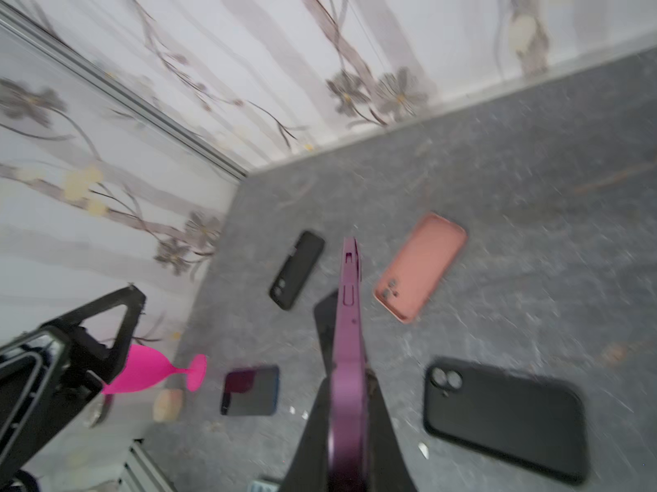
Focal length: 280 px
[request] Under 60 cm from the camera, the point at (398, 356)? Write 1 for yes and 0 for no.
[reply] 1
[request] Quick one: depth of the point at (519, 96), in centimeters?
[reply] 39.2 cm.
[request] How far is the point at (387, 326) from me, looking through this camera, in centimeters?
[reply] 40.4 cm.
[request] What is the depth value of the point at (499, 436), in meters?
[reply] 0.281 m.
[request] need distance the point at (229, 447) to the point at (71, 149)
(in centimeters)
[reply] 68.9 cm.
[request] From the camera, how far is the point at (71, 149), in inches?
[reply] 26.1 in.
